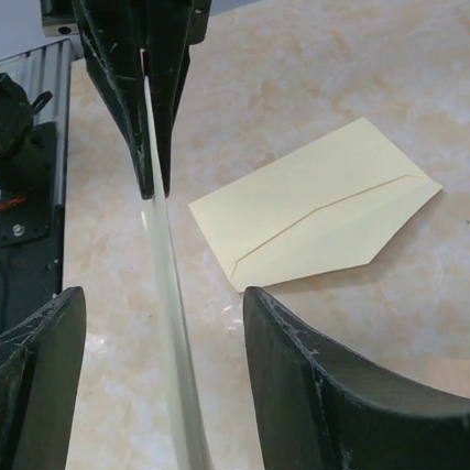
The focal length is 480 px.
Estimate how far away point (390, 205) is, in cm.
45.5
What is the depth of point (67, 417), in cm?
12.1
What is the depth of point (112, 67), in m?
0.183
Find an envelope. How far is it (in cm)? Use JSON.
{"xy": [298, 222], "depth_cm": 47.2}
